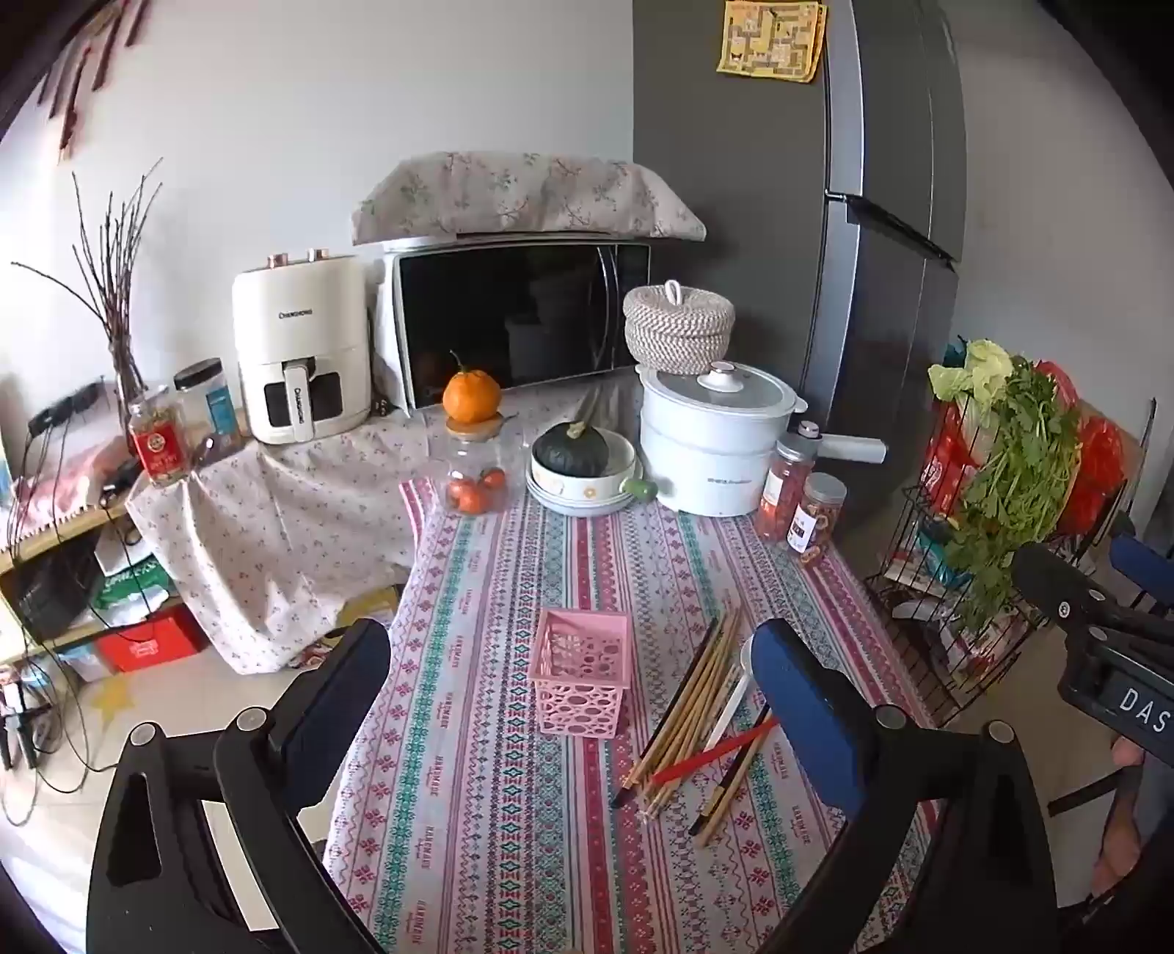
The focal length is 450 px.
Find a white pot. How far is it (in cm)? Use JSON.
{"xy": [711, 428], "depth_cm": 56.7}
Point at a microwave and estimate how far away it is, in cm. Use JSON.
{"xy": [527, 310], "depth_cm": 70.0}
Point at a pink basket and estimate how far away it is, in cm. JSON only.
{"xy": [580, 654], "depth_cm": 38.4}
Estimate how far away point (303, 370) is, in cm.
54.8
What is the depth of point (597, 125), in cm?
84.2
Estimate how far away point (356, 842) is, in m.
0.26
